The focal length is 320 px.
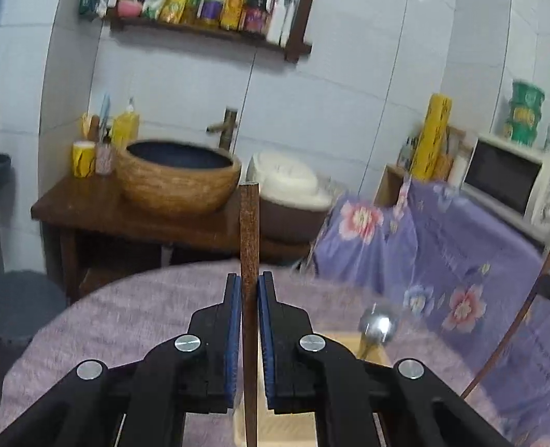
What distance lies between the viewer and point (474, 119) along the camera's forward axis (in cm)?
108.2

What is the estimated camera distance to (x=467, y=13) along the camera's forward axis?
40.68 inches

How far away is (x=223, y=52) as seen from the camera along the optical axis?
102.6cm

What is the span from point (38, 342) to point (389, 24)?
1.517 m

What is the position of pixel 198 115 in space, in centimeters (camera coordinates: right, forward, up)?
(-28.3, 110.9, 39.9)

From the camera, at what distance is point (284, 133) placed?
1.216 m

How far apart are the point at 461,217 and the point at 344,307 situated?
59.4cm

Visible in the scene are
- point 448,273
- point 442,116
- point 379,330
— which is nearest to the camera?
point 379,330

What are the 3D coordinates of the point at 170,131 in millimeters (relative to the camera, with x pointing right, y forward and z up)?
(-388, 1109, 343)

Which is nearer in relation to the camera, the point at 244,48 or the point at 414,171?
the point at 244,48

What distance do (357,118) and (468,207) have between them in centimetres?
59.5

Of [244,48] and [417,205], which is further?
[417,205]

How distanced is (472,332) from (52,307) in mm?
1187

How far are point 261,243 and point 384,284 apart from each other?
0.394 metres

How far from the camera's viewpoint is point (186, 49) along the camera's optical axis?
99.0 centimetres

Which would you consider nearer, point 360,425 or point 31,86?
point 360,425

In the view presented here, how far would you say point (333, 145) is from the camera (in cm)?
128.6

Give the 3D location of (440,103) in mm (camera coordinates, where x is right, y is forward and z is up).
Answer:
(665, 1073, 457)

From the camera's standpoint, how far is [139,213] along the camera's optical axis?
80.4 centimetres

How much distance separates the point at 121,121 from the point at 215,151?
35.3 centimetres

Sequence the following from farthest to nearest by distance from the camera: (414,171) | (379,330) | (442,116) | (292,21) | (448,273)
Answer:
(414,171) → (442,116) → (292,21) → (448,273) → (379,330)

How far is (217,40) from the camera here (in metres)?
1.002

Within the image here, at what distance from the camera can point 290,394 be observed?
6.5 cm
